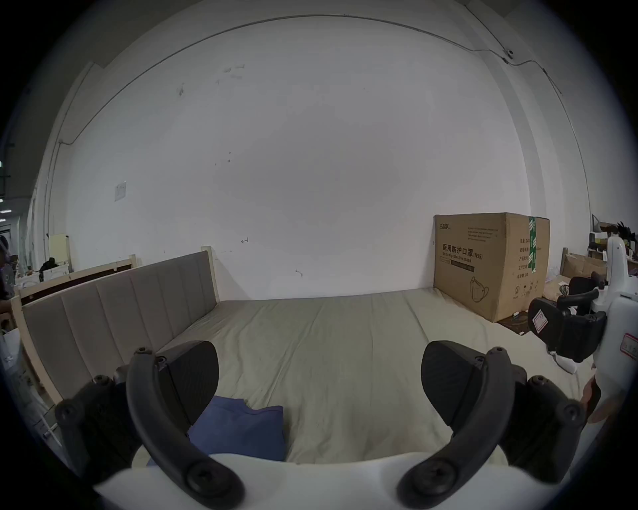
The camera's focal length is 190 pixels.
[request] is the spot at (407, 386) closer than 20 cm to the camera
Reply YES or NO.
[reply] NO
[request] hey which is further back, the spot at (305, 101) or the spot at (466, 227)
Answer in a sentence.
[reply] Of the two, the spot at (305, 101) and the spot at (466, 227), the farther is the spot at (305, 101).
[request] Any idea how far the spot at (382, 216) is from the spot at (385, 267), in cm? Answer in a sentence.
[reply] The segment joining the spot at (382, 216) and the spot at (385, 267) has a length of 32.8 cm.
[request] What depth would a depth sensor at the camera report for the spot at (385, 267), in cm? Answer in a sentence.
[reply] The distance between the lens and the spot at (385, 267) is 116.8 cm.
